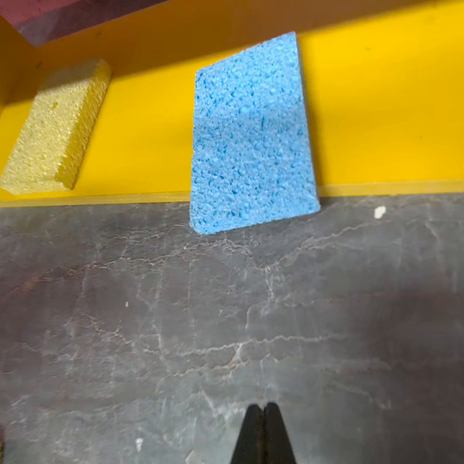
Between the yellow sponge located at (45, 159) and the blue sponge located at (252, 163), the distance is 188 mm.
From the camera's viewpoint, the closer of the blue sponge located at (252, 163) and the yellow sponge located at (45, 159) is the blue sponge.
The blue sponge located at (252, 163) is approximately 74 mm in width.
